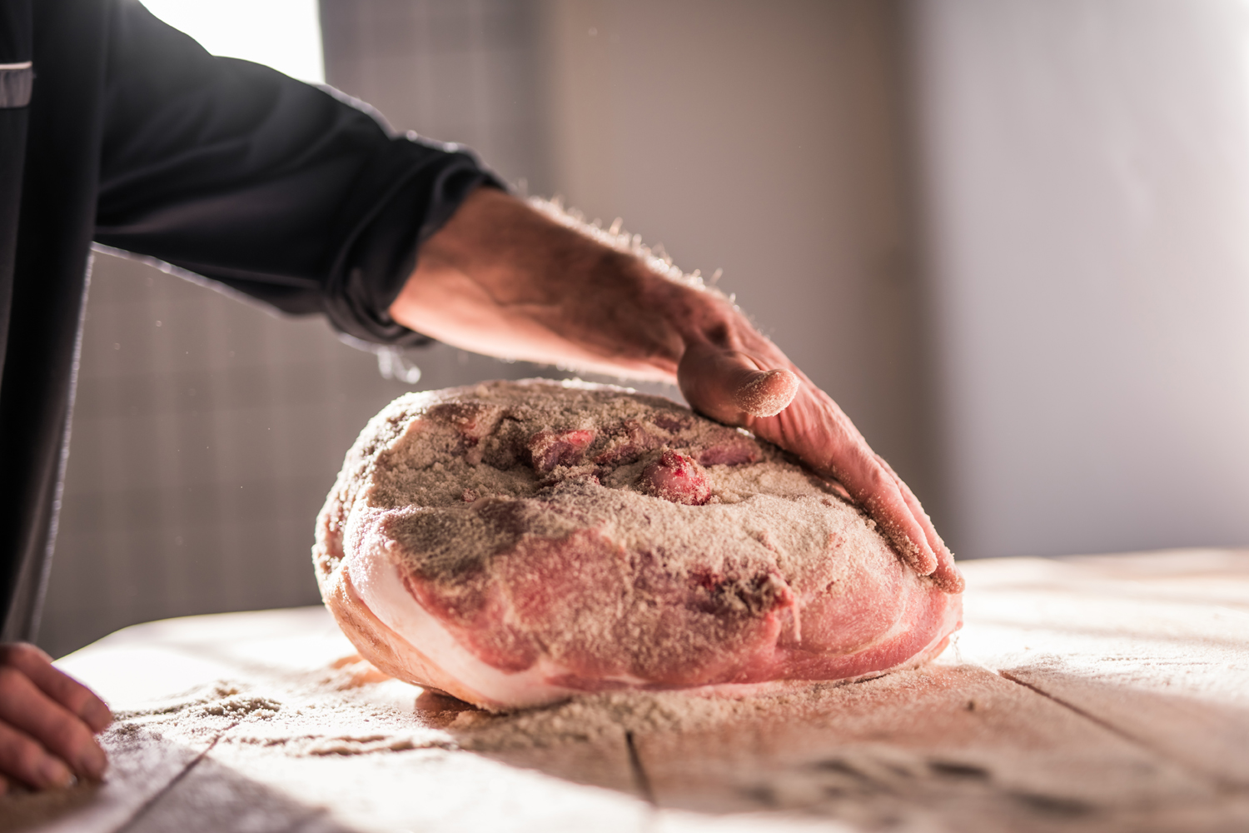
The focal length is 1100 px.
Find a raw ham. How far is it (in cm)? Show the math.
Position in the image: (604, 555)
Endpoints: (319, 520), (958, 600)
Span in the image = sqrt((958 - 319)^2 + (600 - 520)^2) = 644 px
Actual span: about 32.0 cm
Distance from the camera = focal length * actual span / span in the image = 1100 * 32.0 / 644 = 54.7 cm
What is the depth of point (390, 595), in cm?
53.2
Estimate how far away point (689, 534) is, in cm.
53.9
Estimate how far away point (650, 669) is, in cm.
50.8
